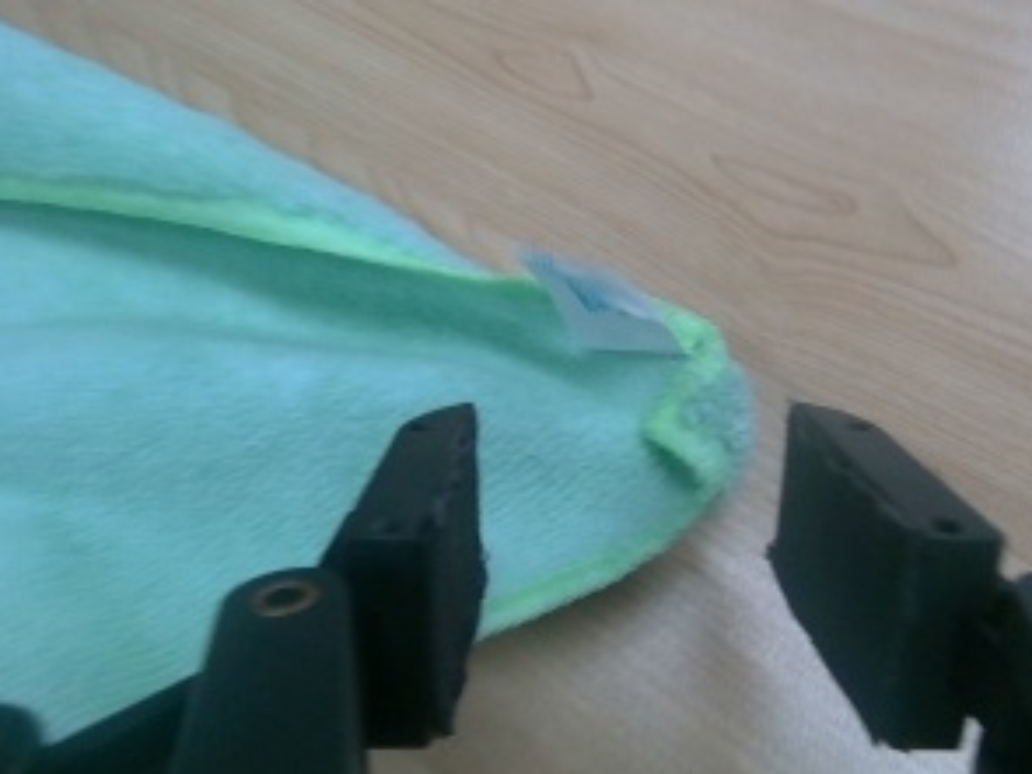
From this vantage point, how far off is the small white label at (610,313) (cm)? Estimated at 16.2 cm.
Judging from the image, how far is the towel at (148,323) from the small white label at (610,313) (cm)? Approximately 10.6 cm.
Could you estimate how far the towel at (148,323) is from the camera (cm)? About 17.4 cm.
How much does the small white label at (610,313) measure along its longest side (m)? It measures roughly 0.036 m.
